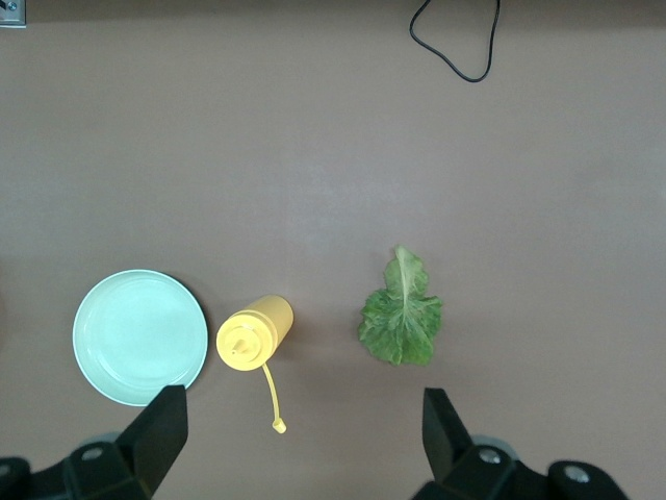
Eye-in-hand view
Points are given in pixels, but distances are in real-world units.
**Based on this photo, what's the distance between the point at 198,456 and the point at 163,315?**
About 22.1 centimetres apart.

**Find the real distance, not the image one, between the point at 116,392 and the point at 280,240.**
Looks like 32.7 centimetres.

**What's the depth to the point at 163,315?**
59.3 centimetres, roughly.

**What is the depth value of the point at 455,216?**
The depth is 58.7 centimetres.

